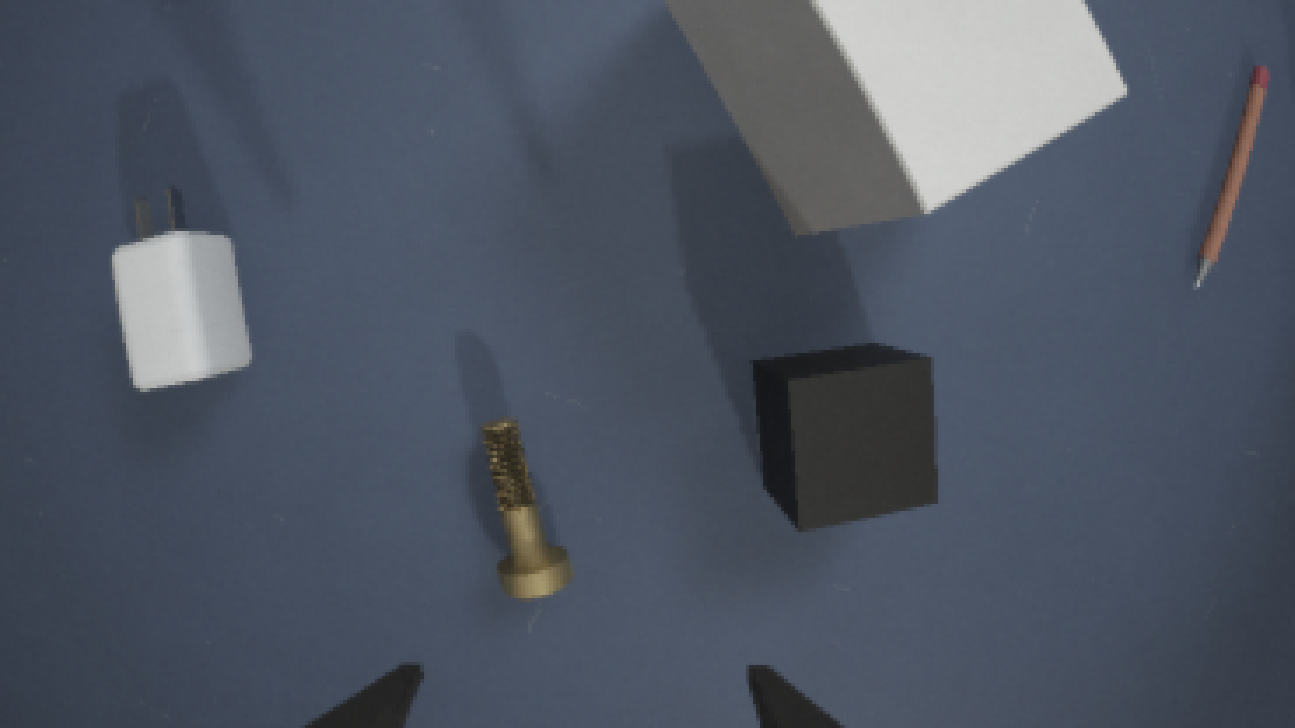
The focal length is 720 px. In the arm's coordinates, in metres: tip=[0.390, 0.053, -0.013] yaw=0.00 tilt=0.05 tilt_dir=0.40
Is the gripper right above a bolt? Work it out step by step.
Bolt: pixel (523, 519)
Going straight down, the gripper lands at: (584, 555)
Gap right in the picture ≈ -0.017 m
Gap up in the picture ≈ 0.019 m
Picture right, in the arm's axes = (cos(yaw), sin(yaw)) = (cos(0.00), sin(0.00)) = (1.000, 0.000)
Picture up, in the arm's axes = (-sin(yaw), cos(yaw)) = (0.000, 1.000)
Move = gap right * picture right + gap up * picture up = -0.017 * (1.000, 0.000) + 0.019 * (0.000, 1.000) = (-0.017, 0.019) m
New position = tip + move = (0.390, 0.053) + (-0.017, 0.019) = (0.373, 0.072) m
Length of the move = sqrt((-0.017)^2 + 0.019^2) = 0.025 m
Lined up (within 0.02 m)? 0.025 >= 0.02, so no
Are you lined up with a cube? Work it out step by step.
Cube: pixel (848, 432)
Going straight down, the gripper lands at: (584, 555)
Gap right in the picture ≈ 0.072 m
Gap up in the picture ≈ 0.048 m
Picture right, in the arm's axes = (cos(yaw), sin(yaw)) = (cos(0.00), sin(0.00)) = (1.000, 0.000)
Picture up, in the arm's axes = (-sin(yaw), cos(yaw)) = (0.000, 1.000)
Move = gap right * picture right + gap up * picture up = 0.072 * (1.000, 0.000) + 0.048 * (0.000, 1.000) = (0.072, 0.048) m
New position = tip + move = (0.390, 0.053) + (0.072, 0.048) = (0.462, 0.101) m
Length of the move = sqrt(0.072^2 + 0.048^2) = 0.087 m
Lined up (within 0.02 m)? 0.087 >= 0.02, so no
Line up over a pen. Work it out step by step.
Pen: pixel (1233, 176)
Going straight down, the gripper lands at: (584, 555)
Gap right in the picture ≈ 0.272 m
Gap up in the picture ≈ 0.131 m
Picture right, in the arm's axes = (cos(yaw), sin(yaw)) = (cos(0.00), sin(0.00)) = (1.000, 0.000)
Picture up, in the arm's axes = (-sin(yaw), cos(yaw)) = (0.000, 1.000)
Move = gap right * picture right + gap up * picture up = 0.272 * (1.000, 0.000) + 0.131 * (0.000, 1.000) = (0.272, 0.131) m
New position = tip + move = (0.390, 0.053) + (0.272, 0.131) = (0.662, 0.184) m
Length of the move = sqrt(0.272^2 + 0.131^2) = 0.302 m
Lined up already (within 0.02 m)? 0.302 >= 0.02, so no
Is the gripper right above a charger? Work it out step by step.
Charger: pixel (180, 302)
Going straight down, the gripper lands at: (584, 555)
Gap right in the picture ≈ -0.112 m
Gap up in the picture ≈ 0.087 m
Picture right, in the arm's axes = (cos(yaw), sin(yaw)) = (cos(0.00), sin(0.00)) = (1.000, 0.000)
Picture up, in the arm's axes = (-sin(yaw), cos(yaw)) = (0.000, 1.000)
Move = gap right * picture right + gap up * picture up = -0.112 * (1.000, 0.000) + 0.087 * (0.000, 1.000) = (-0.112, 0.087) m
New position = tip + move = (0.390, 0.053) + (-0.112, 0.087) = (0.278, 0.140) m
Length of the move = sqrt((-0.112)^2 + 0.087^2) = 0.142 m
Lined up (within 0.02 m)? 0.142 >= 0.02, so no
